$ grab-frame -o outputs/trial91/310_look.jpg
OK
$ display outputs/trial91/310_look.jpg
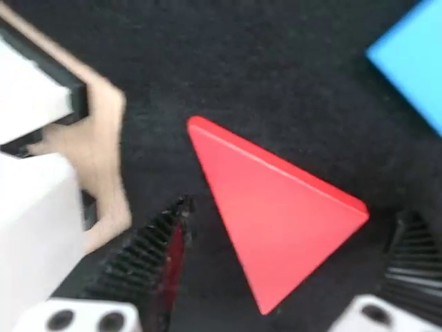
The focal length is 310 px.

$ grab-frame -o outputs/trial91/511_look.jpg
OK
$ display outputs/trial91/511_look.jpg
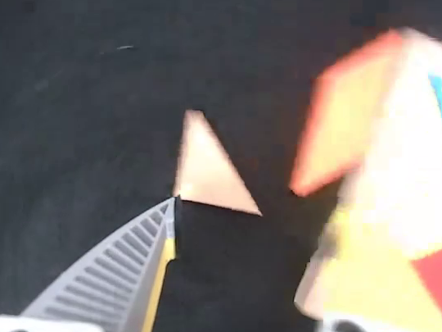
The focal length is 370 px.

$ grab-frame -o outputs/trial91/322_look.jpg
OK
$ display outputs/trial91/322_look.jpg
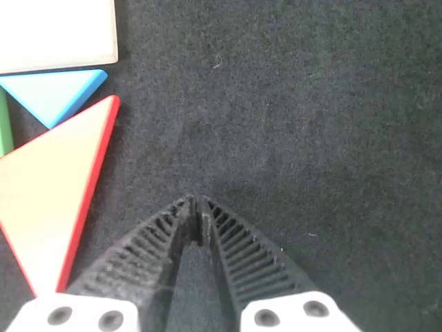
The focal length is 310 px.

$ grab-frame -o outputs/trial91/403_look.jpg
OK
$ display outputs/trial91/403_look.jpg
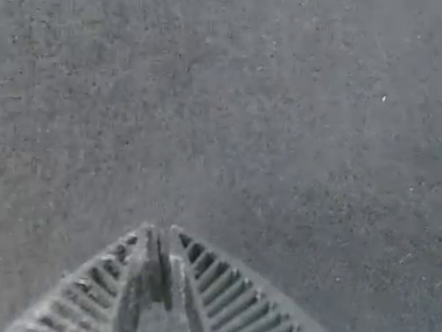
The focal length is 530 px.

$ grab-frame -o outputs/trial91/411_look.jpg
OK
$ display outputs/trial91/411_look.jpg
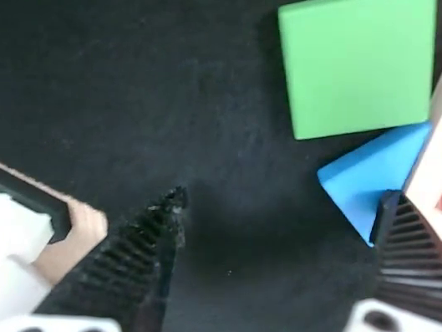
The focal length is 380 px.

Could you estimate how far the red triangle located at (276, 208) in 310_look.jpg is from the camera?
0.120 m

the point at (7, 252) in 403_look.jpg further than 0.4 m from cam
No

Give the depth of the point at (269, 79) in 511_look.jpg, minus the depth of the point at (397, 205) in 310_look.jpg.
0.033 m

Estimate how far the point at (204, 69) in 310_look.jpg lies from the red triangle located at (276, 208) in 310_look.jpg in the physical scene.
0.058 m

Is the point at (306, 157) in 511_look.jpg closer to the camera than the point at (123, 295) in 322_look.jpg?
No

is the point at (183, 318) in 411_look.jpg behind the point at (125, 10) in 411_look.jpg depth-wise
Yes

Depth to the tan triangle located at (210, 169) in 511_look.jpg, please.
0.151 m

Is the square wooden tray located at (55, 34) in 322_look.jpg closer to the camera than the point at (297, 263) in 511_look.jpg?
Yes

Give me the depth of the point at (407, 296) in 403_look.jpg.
0.164 m

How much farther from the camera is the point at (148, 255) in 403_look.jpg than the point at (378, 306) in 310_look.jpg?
0.046 m

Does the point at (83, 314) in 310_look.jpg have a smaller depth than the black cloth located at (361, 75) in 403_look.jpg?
Yes

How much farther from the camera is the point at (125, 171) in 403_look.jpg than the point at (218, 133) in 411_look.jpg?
0.046 m

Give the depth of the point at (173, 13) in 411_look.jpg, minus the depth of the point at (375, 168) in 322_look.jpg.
-0.033 m

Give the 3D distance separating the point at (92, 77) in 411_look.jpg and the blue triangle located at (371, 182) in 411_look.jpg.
0.091 m

